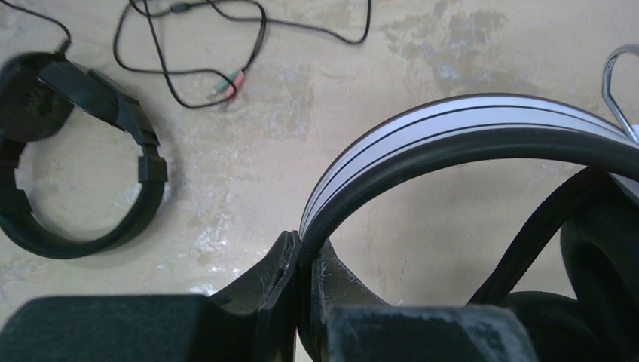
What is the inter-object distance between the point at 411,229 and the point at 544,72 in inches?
8.25

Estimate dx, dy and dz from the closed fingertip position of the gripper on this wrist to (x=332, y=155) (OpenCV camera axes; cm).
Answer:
(1.6, -5.3, 17.3)

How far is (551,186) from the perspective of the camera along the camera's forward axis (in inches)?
11.87

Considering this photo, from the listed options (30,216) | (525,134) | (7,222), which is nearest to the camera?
(525,134)

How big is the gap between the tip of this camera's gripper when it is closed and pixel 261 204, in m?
0.18

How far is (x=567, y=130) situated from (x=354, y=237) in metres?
0.23

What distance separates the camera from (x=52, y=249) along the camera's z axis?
11.27 inches

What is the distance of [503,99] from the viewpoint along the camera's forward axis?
9.7 cm

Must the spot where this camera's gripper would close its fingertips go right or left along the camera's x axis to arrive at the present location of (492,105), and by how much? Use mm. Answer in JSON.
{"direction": "right", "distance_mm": 57}

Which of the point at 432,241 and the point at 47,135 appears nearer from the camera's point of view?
the point at 432,241

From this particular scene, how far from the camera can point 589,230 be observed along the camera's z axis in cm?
12.6

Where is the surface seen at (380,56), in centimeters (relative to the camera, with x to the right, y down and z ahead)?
(5.8, -13.3, 33.6)

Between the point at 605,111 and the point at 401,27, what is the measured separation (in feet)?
0.71

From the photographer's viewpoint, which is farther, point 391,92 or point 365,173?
point 391,92

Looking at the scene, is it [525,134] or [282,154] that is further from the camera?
[282,154]

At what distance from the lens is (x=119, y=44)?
0.36 metres

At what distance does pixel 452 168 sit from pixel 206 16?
311 mm

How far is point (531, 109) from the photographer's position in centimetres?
9.2

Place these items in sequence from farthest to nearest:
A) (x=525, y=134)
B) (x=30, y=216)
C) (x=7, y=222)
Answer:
1. (x=30, y=216)
2. (x=7, y=222)
3. (x=525, y=134)

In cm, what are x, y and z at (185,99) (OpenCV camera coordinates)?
(-14.7, -9.0, 34.2)

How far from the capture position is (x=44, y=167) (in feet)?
1.11

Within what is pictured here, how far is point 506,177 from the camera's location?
306mm

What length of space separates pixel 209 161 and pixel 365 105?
0.17 meters

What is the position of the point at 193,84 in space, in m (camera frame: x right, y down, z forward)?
(-0.140, -0.106, 0.344)

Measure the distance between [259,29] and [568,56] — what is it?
32.0 cm

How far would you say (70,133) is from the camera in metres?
0.34

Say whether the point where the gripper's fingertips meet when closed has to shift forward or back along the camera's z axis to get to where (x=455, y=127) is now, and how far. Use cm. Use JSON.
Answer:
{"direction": "back", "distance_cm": 6.0}
